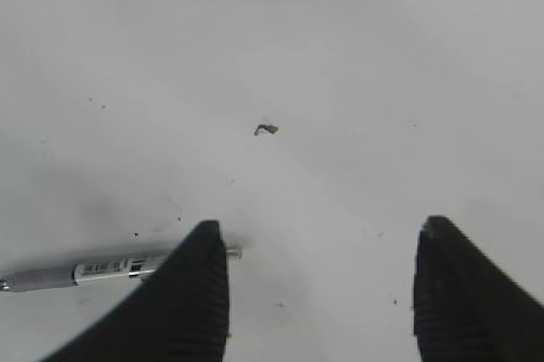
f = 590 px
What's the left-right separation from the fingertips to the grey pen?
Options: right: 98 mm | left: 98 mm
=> left: 98 mm
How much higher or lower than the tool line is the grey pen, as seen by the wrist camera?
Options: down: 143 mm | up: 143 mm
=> down: 143 mm
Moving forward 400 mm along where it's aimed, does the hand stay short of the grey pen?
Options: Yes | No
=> No
